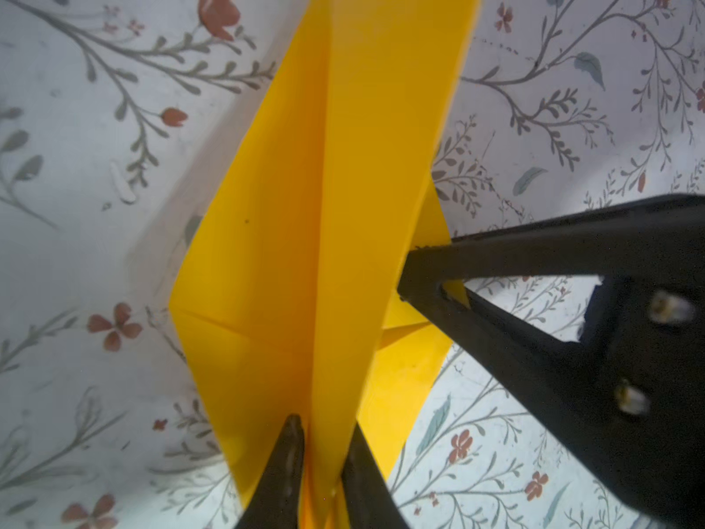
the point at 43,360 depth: 0.07m
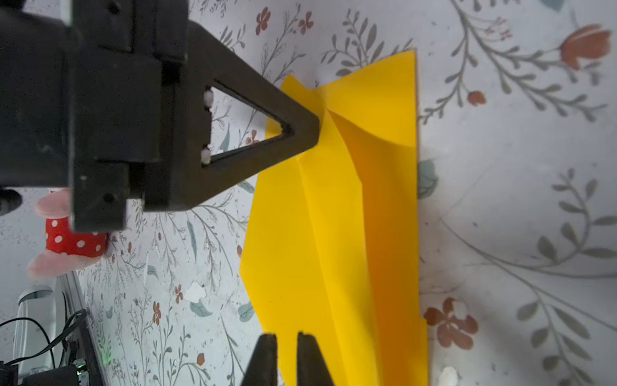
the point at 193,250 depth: 0.24m
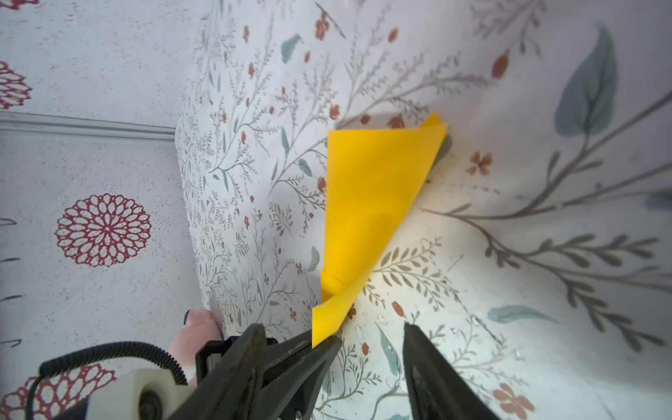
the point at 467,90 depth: 0.11m
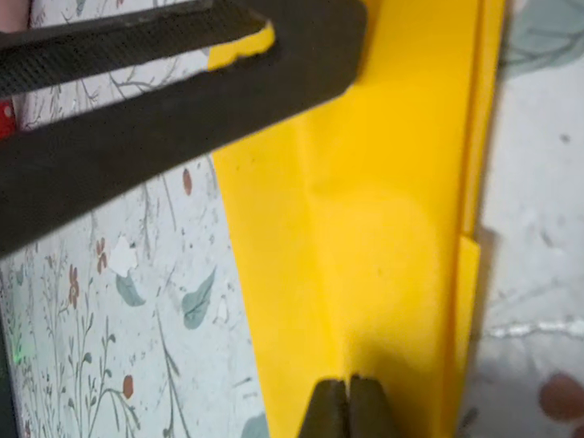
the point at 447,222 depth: 0.08m
